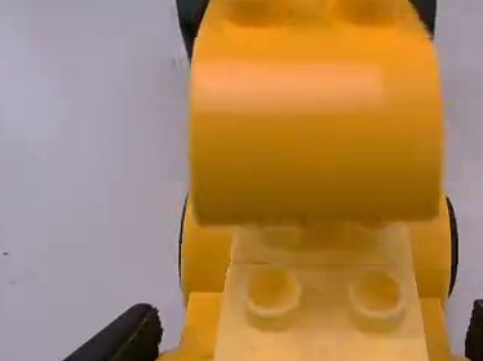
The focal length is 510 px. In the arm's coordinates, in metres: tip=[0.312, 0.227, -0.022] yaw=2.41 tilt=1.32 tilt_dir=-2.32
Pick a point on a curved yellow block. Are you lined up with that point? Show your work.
Curved yellow block: at (315, 129)
Going straight down, the gripper lands at: (320, 331)
Gap right in the image ≈ -0.004 m
Gap up in the image ≈ -0.003 m
Image right, in the arm's axes = (cos(yaw), sin(yaw)) = (cos(2.41), sin(2.41)) = (-0.744, 0.668)
Image up, in the arm's axes = (-sin(yaw), cos(yaw)) = (-0.668, -0.744)
Move = gap right × image right + gap up × image up = -0.004 × (-0.744, 0.668) + (-0.003) × (-0.668, -0.744) = (0.005, 0.000) m
Goal = tip + move = (0.312, 0.227) + (0.005, 0.000) = (0.317, 0.227) m
Distance to move = √(0.005² + 0.000²) = 0.005 m
Lined up (within 0.02 m)? 0.005 < 0.02, so yes
